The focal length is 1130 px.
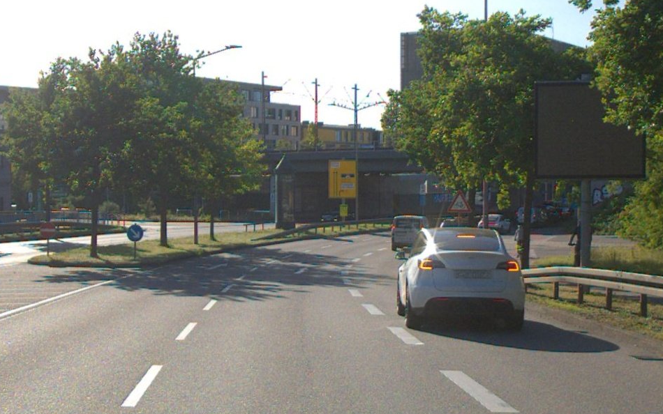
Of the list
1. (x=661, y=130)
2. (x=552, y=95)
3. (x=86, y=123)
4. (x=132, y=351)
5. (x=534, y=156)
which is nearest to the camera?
(x=132, y=351)

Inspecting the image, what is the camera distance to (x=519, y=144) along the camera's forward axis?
2980 centimetres

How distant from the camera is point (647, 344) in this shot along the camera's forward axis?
53.2 ft

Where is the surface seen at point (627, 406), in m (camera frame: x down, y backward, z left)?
(1.79, -10.65, -2.78)

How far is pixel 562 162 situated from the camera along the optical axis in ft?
85.4

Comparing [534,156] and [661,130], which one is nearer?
[661,130]

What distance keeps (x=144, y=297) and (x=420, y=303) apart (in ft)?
30.5

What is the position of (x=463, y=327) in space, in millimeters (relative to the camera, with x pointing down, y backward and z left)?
(1939, -19007, -2205)

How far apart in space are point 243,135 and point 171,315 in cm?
4410

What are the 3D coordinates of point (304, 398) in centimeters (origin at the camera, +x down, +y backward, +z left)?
(174, -1070, 26)

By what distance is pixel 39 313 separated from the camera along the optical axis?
19860 millimetres

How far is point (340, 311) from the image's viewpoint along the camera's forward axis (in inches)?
903

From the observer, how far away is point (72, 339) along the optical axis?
51.4 feet

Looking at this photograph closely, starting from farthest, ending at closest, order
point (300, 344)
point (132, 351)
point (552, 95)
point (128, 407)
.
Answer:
1. point (552, 95)
2. point (300, 344)
3. point (132, 351)
4. point (128, 407)

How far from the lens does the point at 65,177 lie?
39.5m

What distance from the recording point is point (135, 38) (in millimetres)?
54227

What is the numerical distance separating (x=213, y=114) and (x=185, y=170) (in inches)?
110

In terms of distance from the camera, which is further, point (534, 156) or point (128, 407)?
point (534, 156)

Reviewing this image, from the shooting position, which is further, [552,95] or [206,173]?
[206,173]

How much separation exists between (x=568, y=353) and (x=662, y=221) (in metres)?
31.6

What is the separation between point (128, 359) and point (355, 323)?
23.1 feet

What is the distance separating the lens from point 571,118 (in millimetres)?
25949

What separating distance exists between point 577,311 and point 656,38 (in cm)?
605
